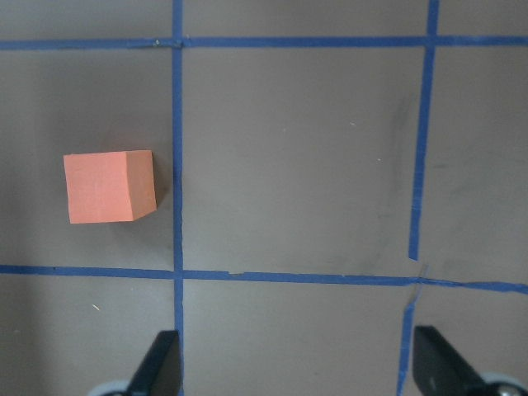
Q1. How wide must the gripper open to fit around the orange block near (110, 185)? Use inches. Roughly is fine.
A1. It's about 3in across.

